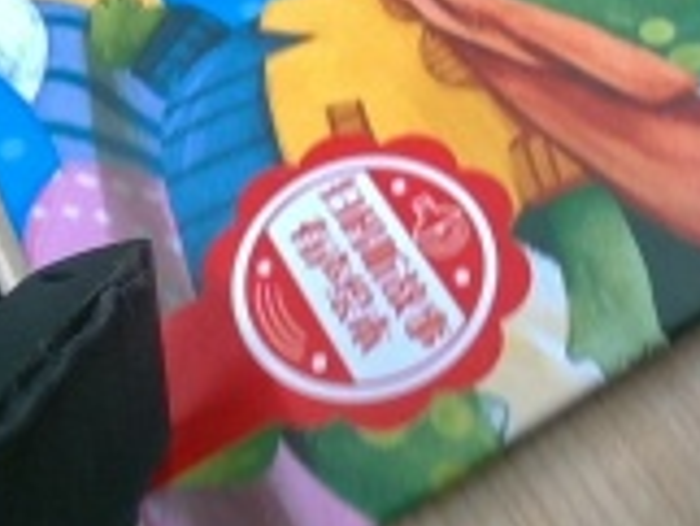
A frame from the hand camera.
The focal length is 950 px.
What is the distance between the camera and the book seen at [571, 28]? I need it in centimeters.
About 12.6 centimeters.

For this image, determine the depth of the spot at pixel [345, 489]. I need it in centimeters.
About 10.5 centimeters.

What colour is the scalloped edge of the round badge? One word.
Red

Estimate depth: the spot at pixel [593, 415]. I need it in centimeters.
About 10.4 centimeters.

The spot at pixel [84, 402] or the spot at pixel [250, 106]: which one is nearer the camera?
The spot at pixel [84, 402].

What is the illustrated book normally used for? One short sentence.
It is normally used for reading stories and looking at pictures.

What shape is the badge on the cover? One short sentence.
It is round with a scalloped edge.

